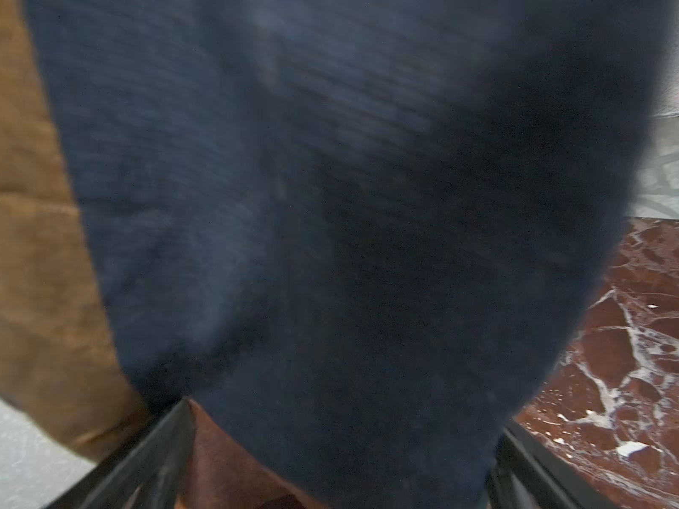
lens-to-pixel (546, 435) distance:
14.1 inches.
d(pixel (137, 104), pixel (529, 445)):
4.4 inches.
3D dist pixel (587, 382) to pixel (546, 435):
3.5 inches.
